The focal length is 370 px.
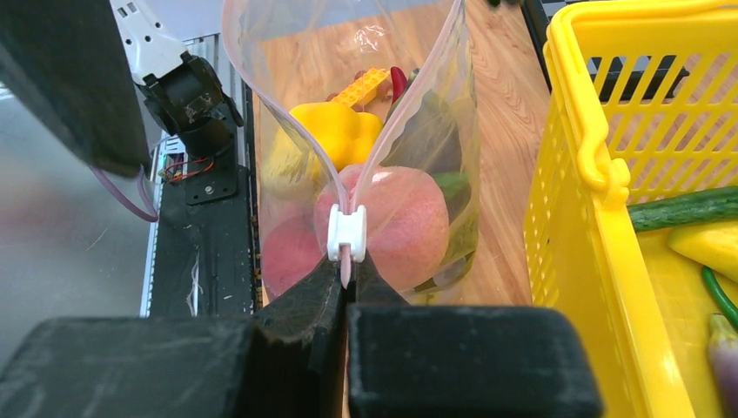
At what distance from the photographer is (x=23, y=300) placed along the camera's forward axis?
446mm

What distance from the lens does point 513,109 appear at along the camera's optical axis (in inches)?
20.96

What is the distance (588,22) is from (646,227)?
218 millimetres

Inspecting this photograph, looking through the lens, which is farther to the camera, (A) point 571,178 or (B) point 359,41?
(B) point 359,41

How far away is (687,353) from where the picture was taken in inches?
13.27

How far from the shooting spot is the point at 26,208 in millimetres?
528

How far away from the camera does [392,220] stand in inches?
6.23

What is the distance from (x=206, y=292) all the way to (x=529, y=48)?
597mm

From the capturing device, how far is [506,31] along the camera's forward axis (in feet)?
2.073

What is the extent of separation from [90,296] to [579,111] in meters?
0.526

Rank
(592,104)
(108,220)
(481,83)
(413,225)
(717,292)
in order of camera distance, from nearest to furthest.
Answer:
(413,225) < (592,104) < (717,292) < (108,220) < (481,83)

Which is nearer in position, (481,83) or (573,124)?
(573,124)

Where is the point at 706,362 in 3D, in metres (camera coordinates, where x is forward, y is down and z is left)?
(0.330, 0.139, -0.304)

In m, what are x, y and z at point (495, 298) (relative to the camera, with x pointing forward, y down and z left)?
(0.388, 0.095, -0.136)

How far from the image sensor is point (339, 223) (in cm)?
10.4

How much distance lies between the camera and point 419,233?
0.165m

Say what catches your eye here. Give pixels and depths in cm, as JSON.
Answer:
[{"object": "yellow pepper", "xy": [335, 131], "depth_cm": 22.8}, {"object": "white slider", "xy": [346, 233], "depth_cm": 10.3}]

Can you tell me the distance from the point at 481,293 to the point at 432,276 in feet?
0.781
